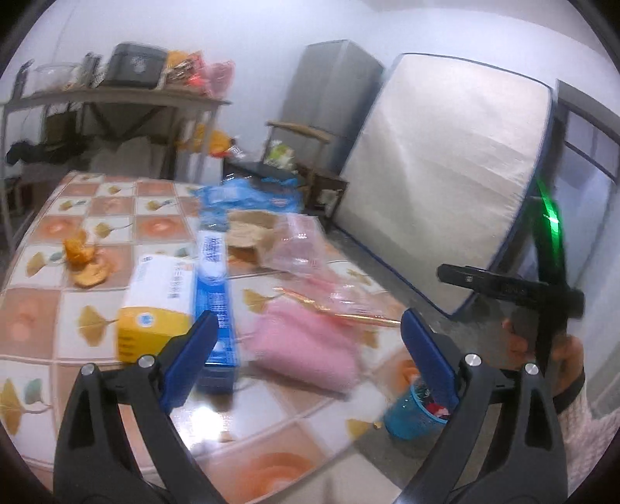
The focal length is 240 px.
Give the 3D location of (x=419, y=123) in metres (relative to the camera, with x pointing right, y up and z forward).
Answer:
(0.806, 0.918, 1.475)

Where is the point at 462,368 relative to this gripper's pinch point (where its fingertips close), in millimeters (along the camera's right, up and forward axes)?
(54, -9, -66)

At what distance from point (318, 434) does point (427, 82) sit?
2.124m

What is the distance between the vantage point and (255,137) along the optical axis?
213.7 cm

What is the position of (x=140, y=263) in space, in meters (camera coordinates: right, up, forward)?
(-0.180, -0.019, 0.204)

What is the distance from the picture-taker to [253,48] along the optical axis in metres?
1.578

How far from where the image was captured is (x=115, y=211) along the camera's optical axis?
318 millimetres

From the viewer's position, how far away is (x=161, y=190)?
1.501 feet

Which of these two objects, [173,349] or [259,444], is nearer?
[173,349]

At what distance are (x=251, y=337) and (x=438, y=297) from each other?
1474mm

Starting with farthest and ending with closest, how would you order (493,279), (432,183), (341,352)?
(432,183), (341,352), (493,279)

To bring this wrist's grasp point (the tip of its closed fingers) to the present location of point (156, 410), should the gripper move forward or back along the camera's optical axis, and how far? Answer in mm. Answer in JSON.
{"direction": "back", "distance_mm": 86}

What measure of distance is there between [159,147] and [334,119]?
1393 millimetres

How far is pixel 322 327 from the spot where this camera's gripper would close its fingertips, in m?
0.104

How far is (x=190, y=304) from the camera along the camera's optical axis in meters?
0.190

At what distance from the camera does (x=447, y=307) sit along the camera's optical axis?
1327 millimetres

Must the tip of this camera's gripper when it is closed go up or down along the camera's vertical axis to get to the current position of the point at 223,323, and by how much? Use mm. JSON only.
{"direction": "down", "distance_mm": 26}

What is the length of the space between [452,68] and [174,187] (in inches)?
80.43

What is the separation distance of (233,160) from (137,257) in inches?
66.48

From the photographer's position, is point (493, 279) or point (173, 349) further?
point (493, 279)

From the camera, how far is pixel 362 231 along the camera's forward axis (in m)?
1.826

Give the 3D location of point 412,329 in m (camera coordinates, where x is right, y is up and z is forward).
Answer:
(0.046, -0.038, 0.097)

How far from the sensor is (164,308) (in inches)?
6.80

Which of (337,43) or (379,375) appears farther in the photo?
(337,43)

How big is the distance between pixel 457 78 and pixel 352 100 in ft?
3.108

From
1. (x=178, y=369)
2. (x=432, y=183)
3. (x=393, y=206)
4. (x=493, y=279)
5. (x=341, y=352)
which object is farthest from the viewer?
(x=393, y=206)

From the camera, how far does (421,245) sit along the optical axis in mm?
1470
